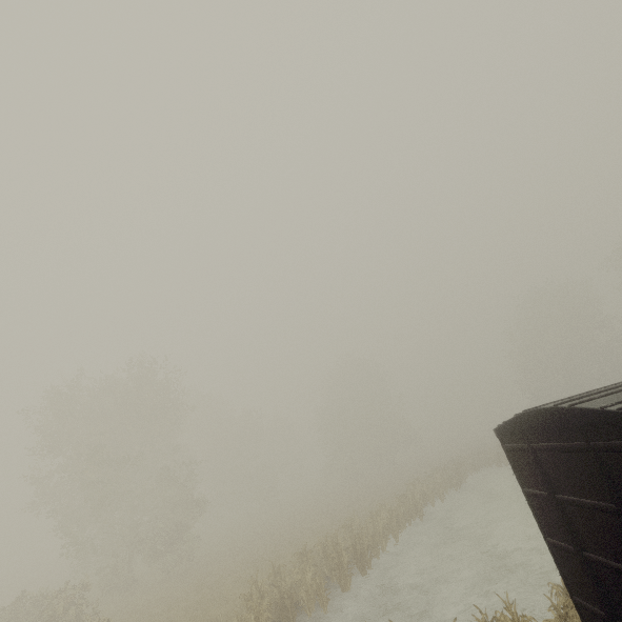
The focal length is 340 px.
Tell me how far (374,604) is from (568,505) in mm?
11757

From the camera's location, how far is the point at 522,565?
44.6 ft

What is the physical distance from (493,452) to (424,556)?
66.7 feet

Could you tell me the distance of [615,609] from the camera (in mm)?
5200

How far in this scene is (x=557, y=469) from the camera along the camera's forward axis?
5707mm

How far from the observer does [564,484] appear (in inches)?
221

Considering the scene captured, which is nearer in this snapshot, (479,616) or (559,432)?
(559,432)

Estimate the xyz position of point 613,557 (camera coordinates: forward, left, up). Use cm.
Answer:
(500, -446, -368)

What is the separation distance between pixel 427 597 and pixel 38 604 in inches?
832

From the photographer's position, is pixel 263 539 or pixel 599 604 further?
pixel 263 539

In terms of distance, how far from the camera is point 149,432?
28709 mm

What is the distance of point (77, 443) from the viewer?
24.9m

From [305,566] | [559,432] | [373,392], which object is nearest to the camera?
[559,432]

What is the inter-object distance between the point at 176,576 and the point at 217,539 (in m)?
11.9

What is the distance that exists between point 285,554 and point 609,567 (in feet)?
68.5

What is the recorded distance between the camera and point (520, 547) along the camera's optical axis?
15228mm

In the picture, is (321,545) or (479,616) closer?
(479,616)

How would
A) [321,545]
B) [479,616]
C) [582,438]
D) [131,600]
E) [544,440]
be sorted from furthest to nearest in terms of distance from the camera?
[131,600] > [321,545] > [479,616] > [544,440] > [582,438]

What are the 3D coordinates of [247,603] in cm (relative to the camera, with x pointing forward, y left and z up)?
(1250, 243, -1122)
